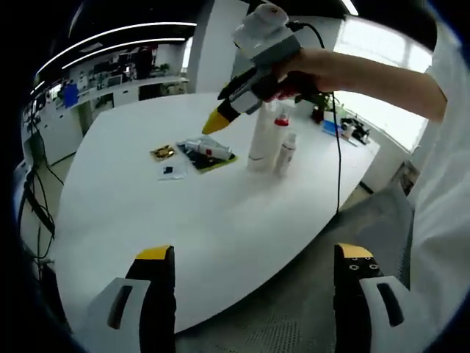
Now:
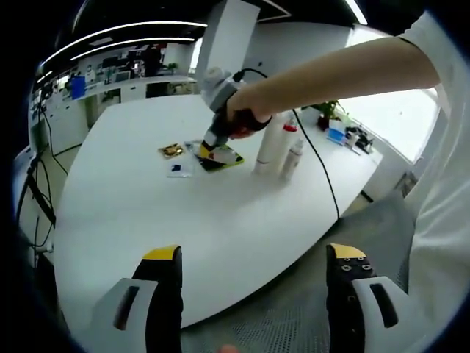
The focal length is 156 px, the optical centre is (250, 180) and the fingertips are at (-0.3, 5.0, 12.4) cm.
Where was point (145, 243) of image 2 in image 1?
[141, 245]
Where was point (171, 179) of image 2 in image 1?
[164, 181]
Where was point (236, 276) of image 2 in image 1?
[233, 276]
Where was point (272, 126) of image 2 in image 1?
[261, 122]
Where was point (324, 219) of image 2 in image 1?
[323, 213]
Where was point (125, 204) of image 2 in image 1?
[119, 209]
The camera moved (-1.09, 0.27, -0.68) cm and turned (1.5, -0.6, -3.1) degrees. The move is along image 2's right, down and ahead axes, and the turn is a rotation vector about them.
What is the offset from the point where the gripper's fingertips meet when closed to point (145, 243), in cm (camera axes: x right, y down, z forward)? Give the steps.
In image 1: (141, 245)
Lens distortion: too large to triangulate
Estimated depth ≈ 18.5 cm
Right of the camera ≈ -16.1 cm
Down from the camera ≈ 9.7 cm
From the fingertips = (right, down, depth) - fingertips = (-16.1, 9.7, 18.5) - (-0.3, 5.0, 12.4) = (-15.8, 4.7, 6.1) cm
Is that point where the fingertips would close? no
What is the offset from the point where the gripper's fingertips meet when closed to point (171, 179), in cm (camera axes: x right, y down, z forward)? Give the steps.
In image 1: (164, 181)
Lens distortion: too large to triangulate
Estimated depth ≈ 30.4 cm
Right of the camera ≈ -16.9 cm
Down from the camera ≈ -0.4 cm
From the fingertips = (right, down, depth) - fingertips = (-16.9, -0.4, 30.4) - (-0.3, 5.0, 12.4) = (-16.6, -5.4, 18.0) cm
Is that point where the fingertips would close? no
